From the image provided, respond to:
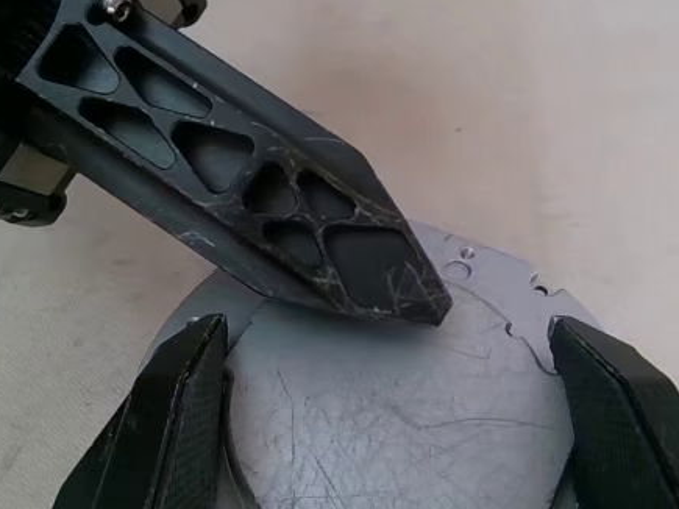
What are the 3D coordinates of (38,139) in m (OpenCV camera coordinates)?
(-0.050, -0.019, 0.099)

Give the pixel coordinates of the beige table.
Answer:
(611, 77)

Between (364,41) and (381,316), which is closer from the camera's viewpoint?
(381,316)

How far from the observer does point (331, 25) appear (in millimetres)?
205

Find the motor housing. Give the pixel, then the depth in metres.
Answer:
(394, 481), 0.092 metres

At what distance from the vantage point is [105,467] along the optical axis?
69mm

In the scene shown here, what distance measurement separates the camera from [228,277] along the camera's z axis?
11.4 centimetres

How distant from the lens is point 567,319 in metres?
0.10

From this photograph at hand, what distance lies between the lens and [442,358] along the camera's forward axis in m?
0.10

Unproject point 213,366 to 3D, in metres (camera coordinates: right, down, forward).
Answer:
(-0.019, 0.017, 0.092)

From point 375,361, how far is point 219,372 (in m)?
0.03

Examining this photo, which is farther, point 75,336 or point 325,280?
point 75,336

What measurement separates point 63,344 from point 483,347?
0.09 meters

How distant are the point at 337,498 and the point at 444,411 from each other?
0.070 feet

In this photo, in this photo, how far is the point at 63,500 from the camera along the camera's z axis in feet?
0.22

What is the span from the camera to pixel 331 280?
10.0cm

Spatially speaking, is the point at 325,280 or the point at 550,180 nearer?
the point at 325,280

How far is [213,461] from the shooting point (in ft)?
0.29

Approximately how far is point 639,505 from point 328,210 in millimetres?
58
